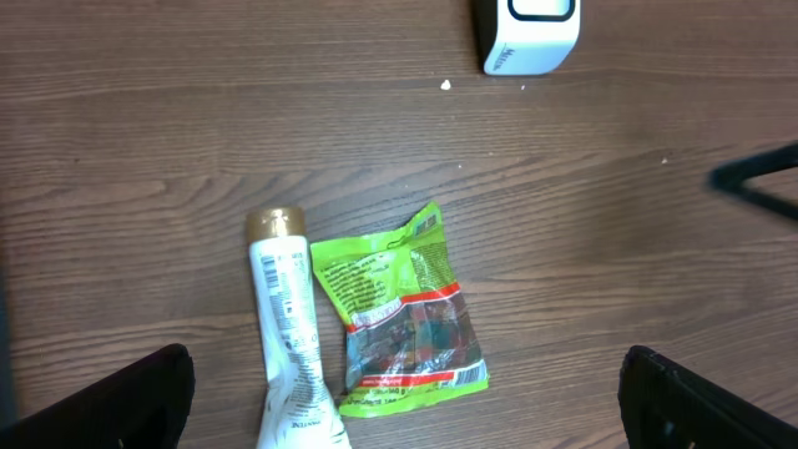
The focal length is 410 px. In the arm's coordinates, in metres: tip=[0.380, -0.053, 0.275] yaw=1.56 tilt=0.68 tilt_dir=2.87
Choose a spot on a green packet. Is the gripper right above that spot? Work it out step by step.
Green packet: pixel (417, 366)
Going straight down, the gripper lands at: (336, 321)
Gap right in the image ≈ 0.067 m
Gap up in the image ≈ -0.036 m
Image right, in the arm's axes = (cos(yaw), sin(yaw)) = (cos(1.56), sin(1.56)) = (0.011, 1.000)
Image up, in the arm's axes = (-sin(yaw), cos(yaw)) = (-1.000, 0.011)
Move = gap right × image right + gap up × image up = 0.067 × (0.011, 1.000) + (-0.036) × (-1.000, 0.011) = (0.037, 0.067) m
New position = tip + move = (0.380, -0.053) + (0.037, 0.067) = (0.417, 0.014) m
Length of the move = √(0.037² + 0.067²) = 0.077 m
Lined up (within 0.02 m)? 0.077 ≥ 0.02, so no
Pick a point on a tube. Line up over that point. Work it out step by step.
Tube: pixel (301, 424)
Going straight down, the gripper lands at: (336, 321)
Gap right in the image ≈ -0.026 m
Gap up in the image ≈ -0.075 m
Image right, in the arm's axes = (cos(yaw), sin(yaw)) = (cos(1.56), sin(1.56)) = (0.011, 1.000)
Image up, in the arm's axes = (-sin(yaw), cos(yaw)) = (-1.000, 0.011)
Move = gap right × image right + gap up × image up = -0.026 × (0.011, 1.000) + (-0.075) × (-1.000, 0.011) = (0.075, -0.027) m
New position = tip + move = (0.380, -0.053) + (0.075, -0.027) = (0.455, -0.080) m
Length of the move = √(0.075² + (-0.027)²) = 0.080 m
Lined up to begin with (within 0.02 m)? 0.080 ≥ 0.02, so no
